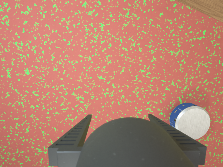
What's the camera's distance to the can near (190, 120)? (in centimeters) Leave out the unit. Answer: 28.3
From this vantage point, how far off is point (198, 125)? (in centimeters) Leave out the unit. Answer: 28.6
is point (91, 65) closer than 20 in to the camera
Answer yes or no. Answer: yes
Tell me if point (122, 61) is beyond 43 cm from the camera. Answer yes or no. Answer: no
